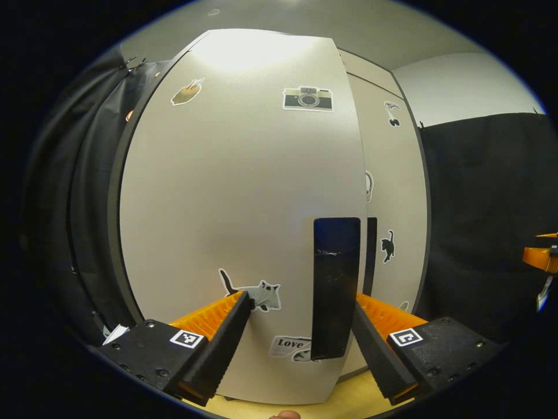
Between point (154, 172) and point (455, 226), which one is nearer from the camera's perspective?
point (154, 172)

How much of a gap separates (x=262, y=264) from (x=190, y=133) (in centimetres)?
14.4

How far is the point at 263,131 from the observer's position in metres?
0.145

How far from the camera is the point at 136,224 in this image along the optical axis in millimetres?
137

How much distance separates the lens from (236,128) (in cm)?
14.5

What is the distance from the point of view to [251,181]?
14.1 cm

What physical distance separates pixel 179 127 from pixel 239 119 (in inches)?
2.41

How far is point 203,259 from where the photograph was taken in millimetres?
136

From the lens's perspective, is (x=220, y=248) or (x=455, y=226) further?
(x=455, y=226)

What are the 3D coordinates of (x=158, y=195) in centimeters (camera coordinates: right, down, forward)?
(-10.7, -1.4, 13.9)

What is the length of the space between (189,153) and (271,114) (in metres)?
0.082

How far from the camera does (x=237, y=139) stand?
0.473ft

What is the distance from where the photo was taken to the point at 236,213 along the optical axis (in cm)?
13.9

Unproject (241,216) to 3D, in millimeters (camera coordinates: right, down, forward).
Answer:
(-29, 6, 139)

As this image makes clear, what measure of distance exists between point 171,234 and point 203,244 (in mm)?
32

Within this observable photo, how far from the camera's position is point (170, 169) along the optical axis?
141 millimetres

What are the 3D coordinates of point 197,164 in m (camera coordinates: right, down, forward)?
(-0.069, -0.042, 0.142)

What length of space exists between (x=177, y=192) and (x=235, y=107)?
101 millimetres

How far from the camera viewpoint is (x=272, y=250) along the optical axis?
13.7 cm

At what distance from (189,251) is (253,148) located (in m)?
0.109

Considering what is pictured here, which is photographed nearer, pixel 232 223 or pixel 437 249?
pixel 232 223
